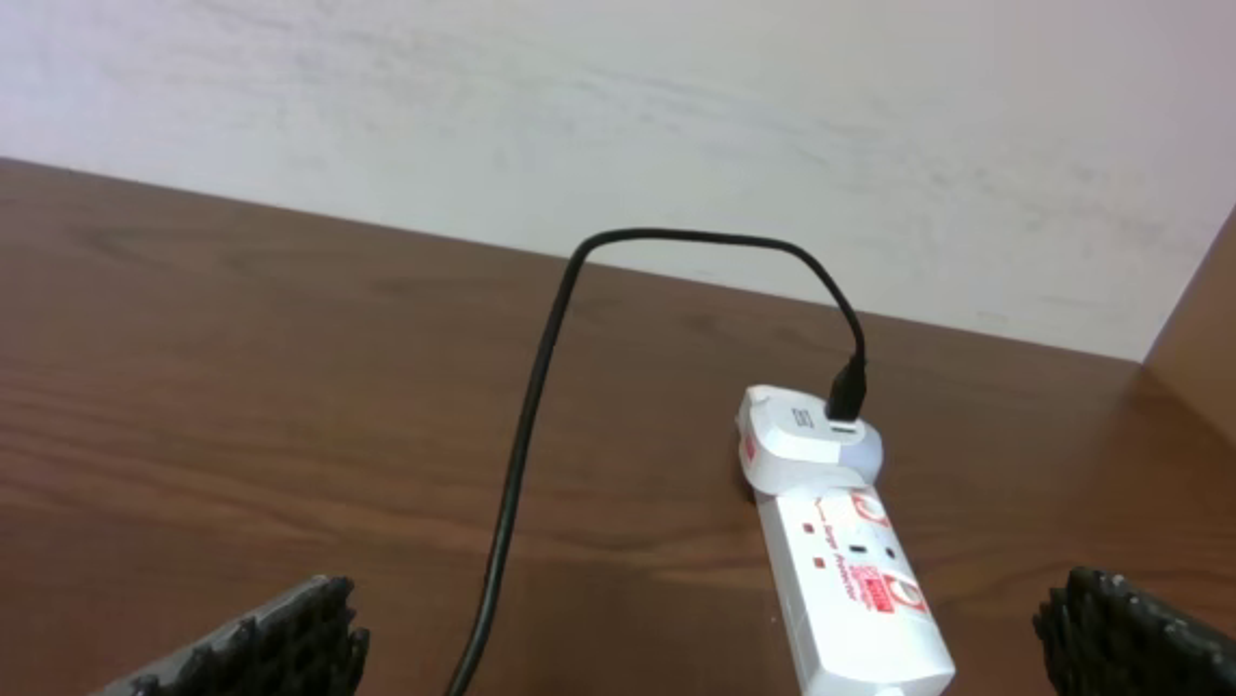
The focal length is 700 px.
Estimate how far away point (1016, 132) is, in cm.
57.7
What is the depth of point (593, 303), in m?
0.542
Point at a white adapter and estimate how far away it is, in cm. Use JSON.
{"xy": [871, 658], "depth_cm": 27.8}
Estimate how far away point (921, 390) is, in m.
0.535
